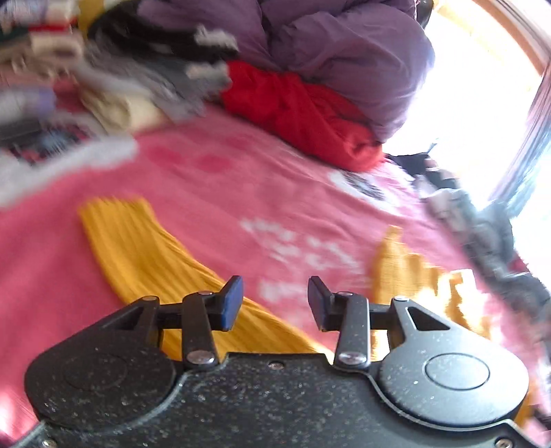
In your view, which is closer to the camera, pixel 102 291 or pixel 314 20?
pixel 102 291

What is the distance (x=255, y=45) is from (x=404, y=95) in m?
0.365

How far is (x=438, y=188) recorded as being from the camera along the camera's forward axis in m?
0.897

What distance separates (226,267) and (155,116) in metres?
0.238

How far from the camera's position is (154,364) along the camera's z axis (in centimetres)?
5.2

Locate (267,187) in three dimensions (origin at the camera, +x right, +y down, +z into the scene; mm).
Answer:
(-12, -47, 338)

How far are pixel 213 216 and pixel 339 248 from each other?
0.512ft

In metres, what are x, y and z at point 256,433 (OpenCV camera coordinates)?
(-0.004, 0.041, 0.037)

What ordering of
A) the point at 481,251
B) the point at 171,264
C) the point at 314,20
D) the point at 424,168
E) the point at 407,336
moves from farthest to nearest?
the point at 424,168
the point at 481,251
the point at 314,20
the point at 171,264
the point at 407,336

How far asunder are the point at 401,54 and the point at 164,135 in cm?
52.2

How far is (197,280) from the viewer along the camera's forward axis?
17.9cm

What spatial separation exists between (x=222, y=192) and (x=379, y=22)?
538 millimetres

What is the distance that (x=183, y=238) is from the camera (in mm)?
213

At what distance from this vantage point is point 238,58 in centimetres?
48.5

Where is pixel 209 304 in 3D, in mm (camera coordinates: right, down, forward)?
(-29, 35, 102)

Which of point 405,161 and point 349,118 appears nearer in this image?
point 349,118

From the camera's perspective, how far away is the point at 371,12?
1.405ft

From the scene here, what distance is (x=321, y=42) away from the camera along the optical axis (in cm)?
45.7

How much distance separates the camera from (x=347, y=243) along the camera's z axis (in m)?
0.326

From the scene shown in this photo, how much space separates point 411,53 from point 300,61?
0.274 m

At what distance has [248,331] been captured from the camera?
0.165 meters

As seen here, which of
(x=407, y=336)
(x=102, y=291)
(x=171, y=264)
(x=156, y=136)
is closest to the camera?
(x=407, y=336)

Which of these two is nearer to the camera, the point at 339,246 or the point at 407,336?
the point at 407,336
